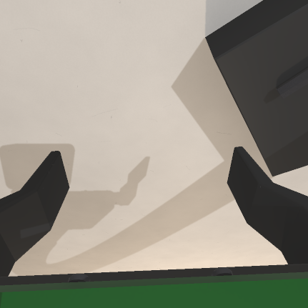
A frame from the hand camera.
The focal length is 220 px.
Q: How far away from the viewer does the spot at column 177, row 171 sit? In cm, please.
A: 24.0 centimetres
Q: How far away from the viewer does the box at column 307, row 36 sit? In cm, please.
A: 10.7 centimetres
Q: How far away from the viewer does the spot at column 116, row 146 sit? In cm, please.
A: 20.7 centimetres
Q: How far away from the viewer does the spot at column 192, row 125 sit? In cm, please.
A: 18.9 centimetres
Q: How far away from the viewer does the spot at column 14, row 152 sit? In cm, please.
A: 21.0 centimetres
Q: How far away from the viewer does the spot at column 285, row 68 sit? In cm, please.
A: 12.0 centimetres
